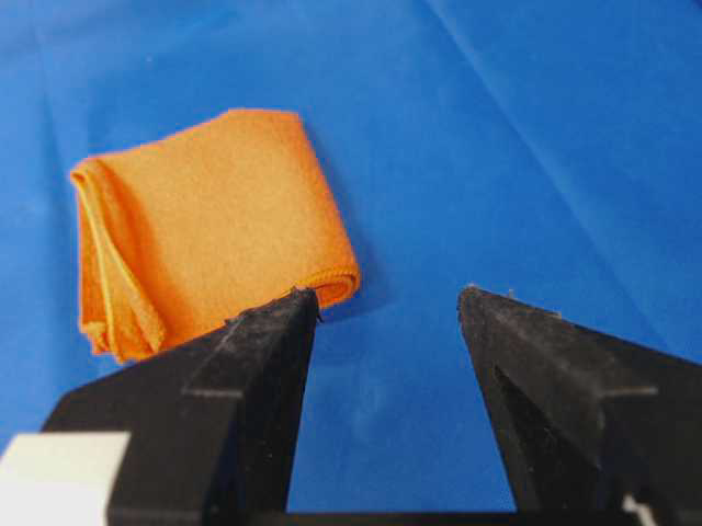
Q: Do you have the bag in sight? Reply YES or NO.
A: NO
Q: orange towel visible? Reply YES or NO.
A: YES
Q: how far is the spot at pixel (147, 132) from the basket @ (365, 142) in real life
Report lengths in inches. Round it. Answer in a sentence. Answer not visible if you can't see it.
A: not visible
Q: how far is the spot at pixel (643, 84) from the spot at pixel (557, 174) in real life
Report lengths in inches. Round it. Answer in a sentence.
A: They're about 4 inches apart.
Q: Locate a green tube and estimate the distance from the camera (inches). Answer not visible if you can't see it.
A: not visible
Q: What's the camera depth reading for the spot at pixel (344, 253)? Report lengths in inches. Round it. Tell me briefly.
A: Maybe 14 inches.
